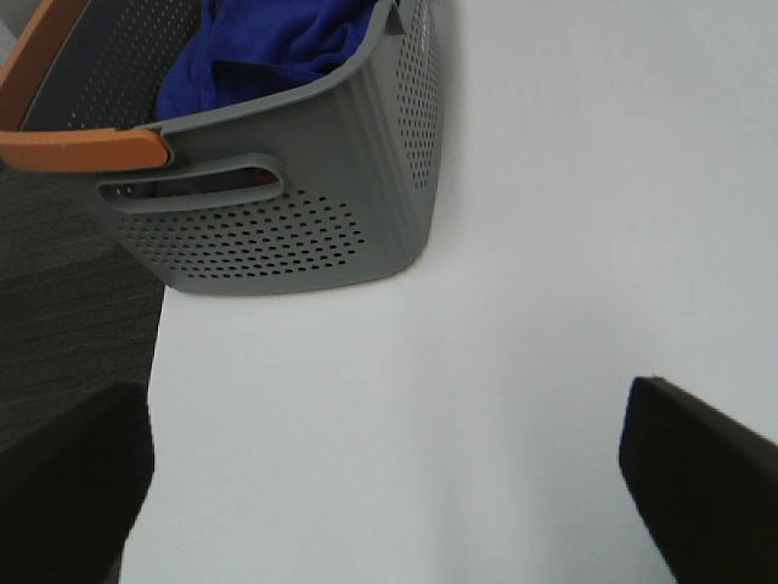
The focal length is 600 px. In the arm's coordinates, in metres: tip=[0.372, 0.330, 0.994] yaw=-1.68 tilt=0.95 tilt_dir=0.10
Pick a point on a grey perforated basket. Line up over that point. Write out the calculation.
Grey perforated basket: pixel (305, 183)
Spot straight below the gripper: (505, 564)
Gap right in the image ≈ -0.087 m
Gap up in the image ≈ 0.196 m
Image right, in the arm's axes = (cos(yaw), sin(yaw)) = (cos(-1.68), sin(-1.68)) = (-0.109, -0.994)
Image up, in the arm's axes = (-sin(yaw), cos(yaw)) = (0.994, -0.109)
Move = gap right · image right + gap up · image up = -0.087 · (-0.109, -0.994) + 0.196 · (0.994, -0.109) = (0.204, 0.065) m
Goal = tip + move = (0.372, 0.330) + (0.204, 0.065) = (0.576, 0.395) m
Distance to move = √(0.204² + 0.065²) = 0.214 m
Lined up to begin with (within 0.02 m)? 0.214 ≥ 0.02, so no
